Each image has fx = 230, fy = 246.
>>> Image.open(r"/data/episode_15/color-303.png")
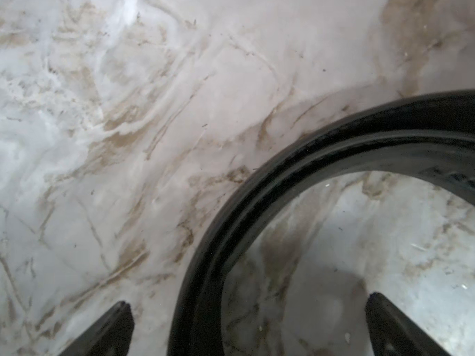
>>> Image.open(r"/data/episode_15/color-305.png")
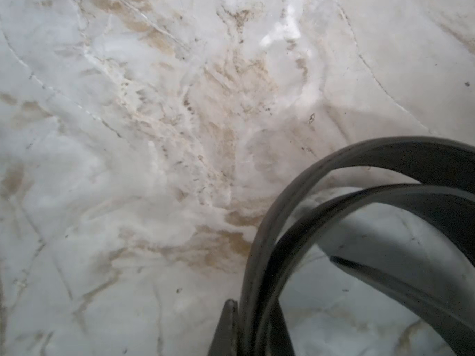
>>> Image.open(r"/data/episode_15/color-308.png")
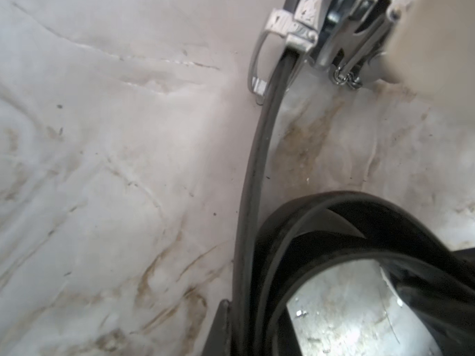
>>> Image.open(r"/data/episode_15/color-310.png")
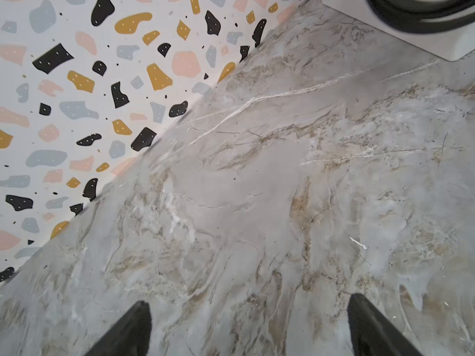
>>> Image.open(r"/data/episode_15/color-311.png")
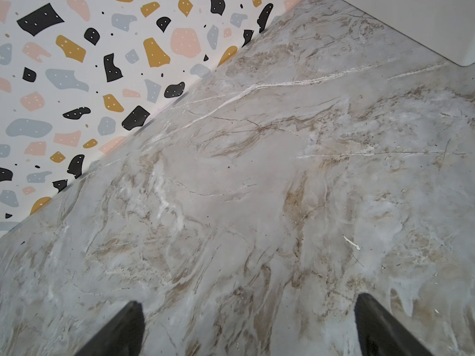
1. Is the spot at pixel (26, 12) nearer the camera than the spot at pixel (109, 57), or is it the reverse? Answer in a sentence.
It looks like the spot at pixel (26, 12) is nearer.
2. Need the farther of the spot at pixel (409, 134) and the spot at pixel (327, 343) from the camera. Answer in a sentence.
I think the spot at pixel (409, 134).
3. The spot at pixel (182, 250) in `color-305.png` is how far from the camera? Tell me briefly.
About 4.1 inches.
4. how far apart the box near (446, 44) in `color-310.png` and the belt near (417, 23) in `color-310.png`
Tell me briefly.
Around 1.8 inches.
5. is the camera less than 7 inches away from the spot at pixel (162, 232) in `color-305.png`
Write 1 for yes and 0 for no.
1
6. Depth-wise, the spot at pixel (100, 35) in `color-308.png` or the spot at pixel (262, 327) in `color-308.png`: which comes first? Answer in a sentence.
The spot at pixel (262, 327) in `color-308.png` is closer to the camera.
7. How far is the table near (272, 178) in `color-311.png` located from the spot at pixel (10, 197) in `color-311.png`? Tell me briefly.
~20.0 inches
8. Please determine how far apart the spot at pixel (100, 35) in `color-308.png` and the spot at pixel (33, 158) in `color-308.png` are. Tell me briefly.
About 2.4 inches, straight-line.
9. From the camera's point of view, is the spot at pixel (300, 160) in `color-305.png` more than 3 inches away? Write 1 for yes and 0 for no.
1
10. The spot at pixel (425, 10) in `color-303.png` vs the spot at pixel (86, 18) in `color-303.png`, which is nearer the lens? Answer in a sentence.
The spot at pixel (425, 10) in `color-303.png` is closer to the camera.
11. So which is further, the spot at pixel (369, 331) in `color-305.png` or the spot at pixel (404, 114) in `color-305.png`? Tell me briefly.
The spot at pixel (404, 114) in `color-305.png`.
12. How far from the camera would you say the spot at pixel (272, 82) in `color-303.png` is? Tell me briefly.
About 4.7 inches from the camera.
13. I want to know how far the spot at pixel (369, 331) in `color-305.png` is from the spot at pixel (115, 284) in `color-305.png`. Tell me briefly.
Around 4.4 inches, point to point.
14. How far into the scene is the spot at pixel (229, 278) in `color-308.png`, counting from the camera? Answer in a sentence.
I'd estimate 4.0 inches.
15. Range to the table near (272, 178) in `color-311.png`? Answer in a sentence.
It's roughly 11.9 inches from the lens.
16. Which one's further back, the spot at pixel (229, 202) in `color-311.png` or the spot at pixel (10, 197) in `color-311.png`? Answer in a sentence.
My answer is the spot at pixel (10, 197) in `color-311.png`.
